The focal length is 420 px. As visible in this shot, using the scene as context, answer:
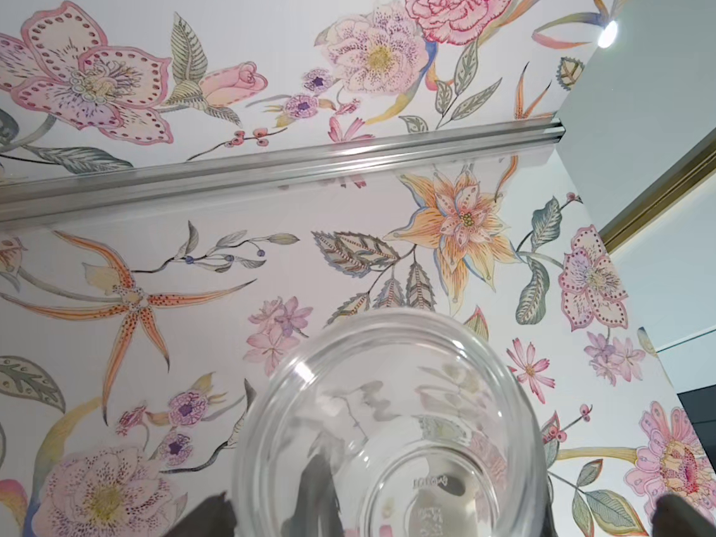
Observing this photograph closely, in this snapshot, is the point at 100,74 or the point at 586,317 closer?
the point at 100,74

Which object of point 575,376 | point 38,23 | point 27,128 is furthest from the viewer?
point 575,376

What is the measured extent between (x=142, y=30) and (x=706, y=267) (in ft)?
6.269

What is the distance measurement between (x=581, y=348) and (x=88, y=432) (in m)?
0.603

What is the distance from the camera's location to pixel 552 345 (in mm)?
571

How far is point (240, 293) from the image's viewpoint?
22.41 inches

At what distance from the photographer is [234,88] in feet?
1.692

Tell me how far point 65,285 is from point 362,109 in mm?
396

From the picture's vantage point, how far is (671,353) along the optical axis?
5.719ft

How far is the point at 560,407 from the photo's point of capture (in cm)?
53.6

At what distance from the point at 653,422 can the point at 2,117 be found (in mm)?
826

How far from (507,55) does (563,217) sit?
0.256 metres

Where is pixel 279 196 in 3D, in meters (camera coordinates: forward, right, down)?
(0.629, -0.102, -0.093)

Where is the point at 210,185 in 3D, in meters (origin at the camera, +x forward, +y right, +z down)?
(0.601, -0.182, -0.099)

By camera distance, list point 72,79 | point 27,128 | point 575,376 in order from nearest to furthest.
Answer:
point 72,79, point 27,128, point 575,376

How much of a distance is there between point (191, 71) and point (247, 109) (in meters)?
0.072

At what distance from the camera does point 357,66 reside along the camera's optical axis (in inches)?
20.66

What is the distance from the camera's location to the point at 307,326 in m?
0.558

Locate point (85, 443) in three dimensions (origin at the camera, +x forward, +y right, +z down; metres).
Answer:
(0.493, -0.268, 0.168)

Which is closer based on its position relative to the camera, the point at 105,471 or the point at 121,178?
the point at 105,471

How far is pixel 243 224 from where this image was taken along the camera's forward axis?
0.607 meters

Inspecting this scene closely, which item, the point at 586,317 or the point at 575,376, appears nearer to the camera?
the point at 575,376

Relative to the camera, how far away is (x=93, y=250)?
57.6 centimetres
